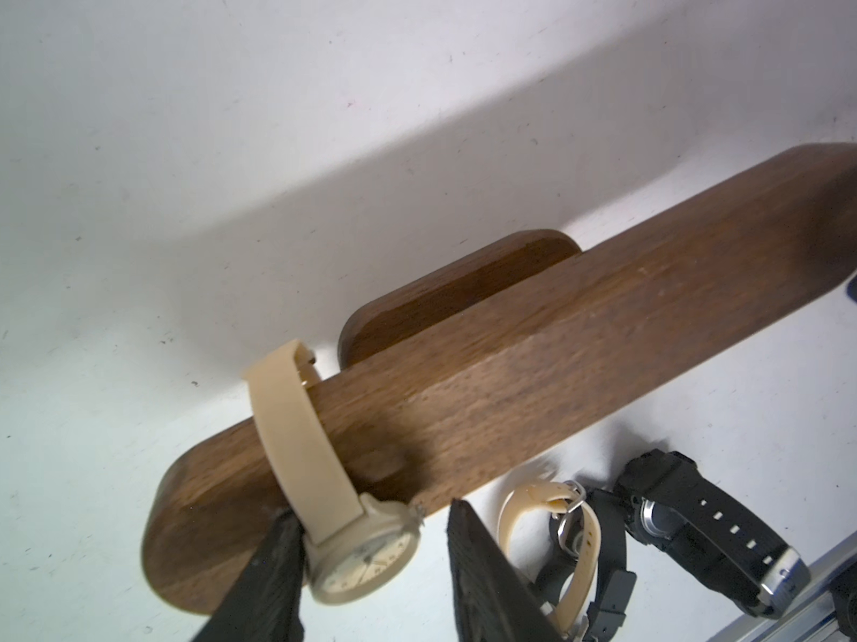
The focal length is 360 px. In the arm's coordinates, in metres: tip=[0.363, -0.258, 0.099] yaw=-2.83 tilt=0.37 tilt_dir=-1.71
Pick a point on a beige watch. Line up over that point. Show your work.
Beige watch: at (362, 550)
Where the gripper would land: (381, 520)
Gap right in the picture: about -0.006 m
Gap up in the picture: about 0.004 m
Picture right, in the arm's axes = (cos(yaw), sin(yaw)) = (cos(-2.83), sin(-2.83)) = (-0.952, -0.307)
Picture up, in the arm's axes = (-sin(yaw), cos(yaw)) = (0.307, -0.952)
Move = gap right * picture right + gap up * picture up = -0.006 * (-0.952, -0.307) + 0.004 * (0.307, -0.952) = (0.007, -0.002) m
Target = tip + move = (0.363, -0.258) + (0.007, -0.002) = (0.370, -0.260) m
Length of the move = sqrt(0.007^2 + (-0.002)^2) = 0.007 m
Already lined up (within 0.02 m)? 0.007 < 0.02, so yes
